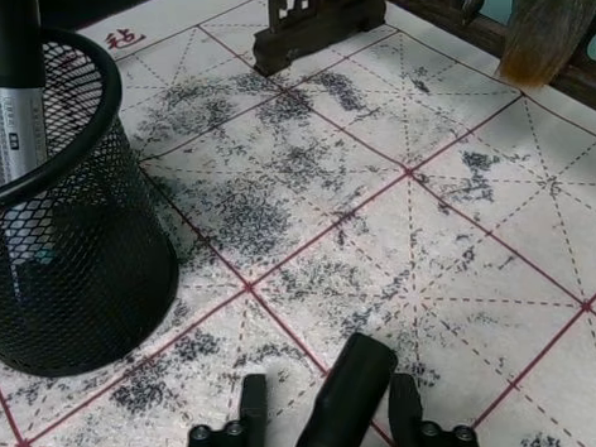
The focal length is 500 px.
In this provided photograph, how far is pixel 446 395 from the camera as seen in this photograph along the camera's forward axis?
0.18m

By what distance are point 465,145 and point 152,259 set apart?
0.568ft

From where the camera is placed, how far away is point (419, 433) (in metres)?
0.14

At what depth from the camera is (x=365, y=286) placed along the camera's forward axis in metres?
0.21

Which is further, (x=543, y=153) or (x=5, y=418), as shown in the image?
(x=543, y=153)

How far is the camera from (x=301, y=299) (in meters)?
0.21

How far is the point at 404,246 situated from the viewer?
0.23 meters

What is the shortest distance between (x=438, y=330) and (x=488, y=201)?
0.08m

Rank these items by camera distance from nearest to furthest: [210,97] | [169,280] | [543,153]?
[169,280], [543,153], [210,97]

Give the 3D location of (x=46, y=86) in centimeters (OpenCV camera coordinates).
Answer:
(-9.3, -5.1, 18.5)

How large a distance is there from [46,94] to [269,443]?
0.15 m

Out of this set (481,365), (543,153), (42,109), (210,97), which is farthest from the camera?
(210,97)

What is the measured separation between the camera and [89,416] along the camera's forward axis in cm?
18.2

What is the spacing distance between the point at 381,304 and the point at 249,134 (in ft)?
0.41

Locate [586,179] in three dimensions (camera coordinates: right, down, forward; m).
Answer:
(0.146, -0.022, 0.248)

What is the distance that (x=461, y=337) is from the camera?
0.20m

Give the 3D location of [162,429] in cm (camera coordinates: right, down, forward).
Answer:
(-4.9, 7.5, 17.8)

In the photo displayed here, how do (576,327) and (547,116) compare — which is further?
(547,116)

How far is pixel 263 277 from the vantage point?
218 mm

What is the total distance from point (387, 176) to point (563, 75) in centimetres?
9.0

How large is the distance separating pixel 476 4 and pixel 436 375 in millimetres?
163

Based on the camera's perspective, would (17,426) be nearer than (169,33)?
Yes

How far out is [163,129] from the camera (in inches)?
11.19
